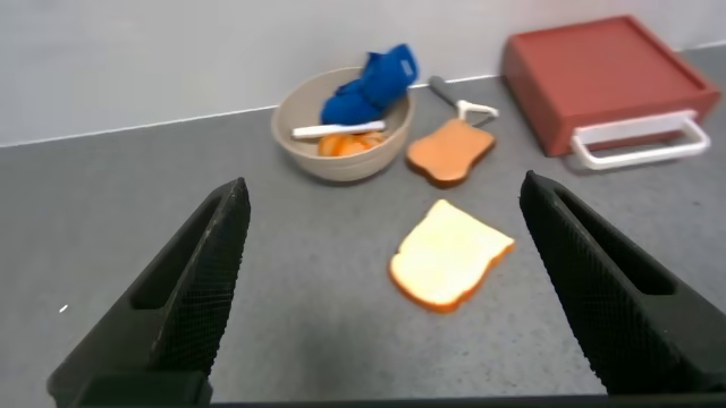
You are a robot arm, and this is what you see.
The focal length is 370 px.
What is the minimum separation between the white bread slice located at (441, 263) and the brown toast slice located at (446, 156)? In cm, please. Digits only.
3.2
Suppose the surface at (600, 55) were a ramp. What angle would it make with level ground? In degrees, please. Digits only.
0
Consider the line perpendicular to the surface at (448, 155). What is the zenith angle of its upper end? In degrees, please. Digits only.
2
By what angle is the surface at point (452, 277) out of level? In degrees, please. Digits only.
1
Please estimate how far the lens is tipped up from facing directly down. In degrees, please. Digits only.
38
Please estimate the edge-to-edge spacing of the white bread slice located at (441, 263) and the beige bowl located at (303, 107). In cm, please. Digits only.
7.6
